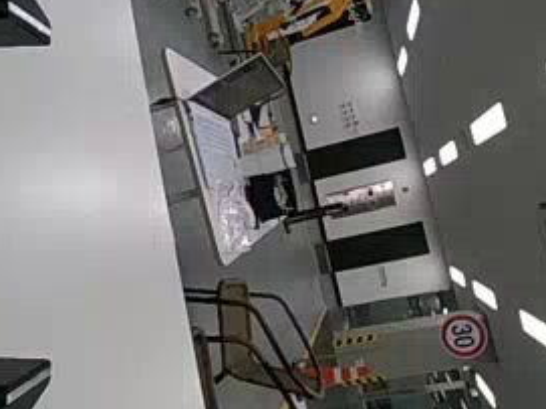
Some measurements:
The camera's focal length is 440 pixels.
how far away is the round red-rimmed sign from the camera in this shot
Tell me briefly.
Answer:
Maybe 436 cm.
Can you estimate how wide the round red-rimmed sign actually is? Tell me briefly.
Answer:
Best guess: 43 cm.
